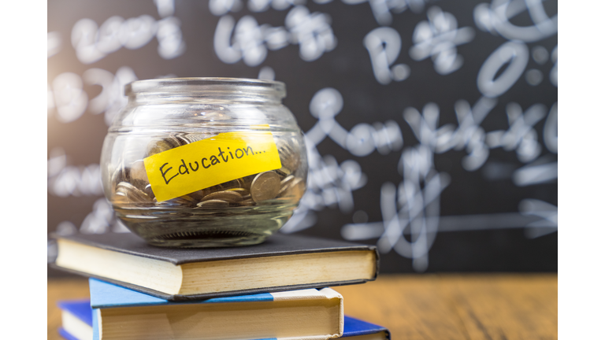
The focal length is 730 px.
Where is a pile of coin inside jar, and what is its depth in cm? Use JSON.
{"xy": [217, 194], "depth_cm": 43.4}
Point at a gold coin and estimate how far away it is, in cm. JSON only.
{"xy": [224, 196], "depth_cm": 43.5}
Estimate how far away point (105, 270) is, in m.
0.484
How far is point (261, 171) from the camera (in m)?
0.442
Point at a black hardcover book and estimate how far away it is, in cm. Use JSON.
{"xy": [218, 266], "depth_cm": 42.6}
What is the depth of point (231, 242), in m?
0.468
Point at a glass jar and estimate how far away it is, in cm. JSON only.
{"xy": [205, 161], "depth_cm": 43.3}
